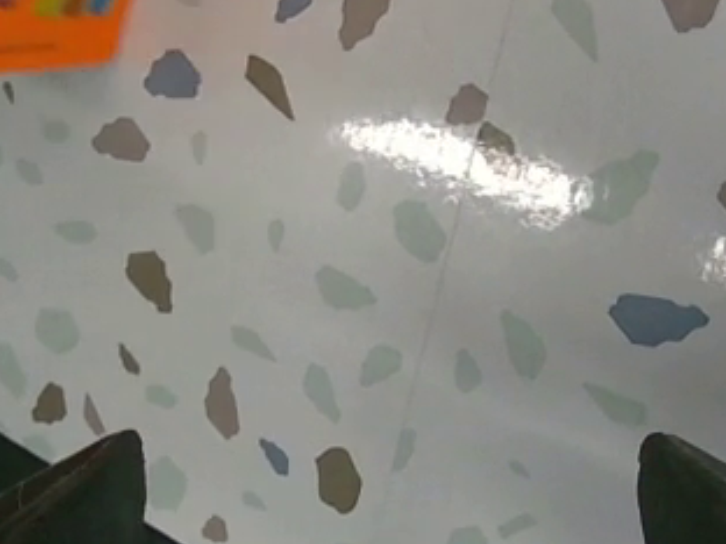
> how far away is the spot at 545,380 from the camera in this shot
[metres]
0.202
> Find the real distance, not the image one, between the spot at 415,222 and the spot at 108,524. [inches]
4.2
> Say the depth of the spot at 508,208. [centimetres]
19.9
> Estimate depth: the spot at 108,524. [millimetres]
128
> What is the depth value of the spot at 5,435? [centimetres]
31.2
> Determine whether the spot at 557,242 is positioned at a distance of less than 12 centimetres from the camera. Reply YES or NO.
NO
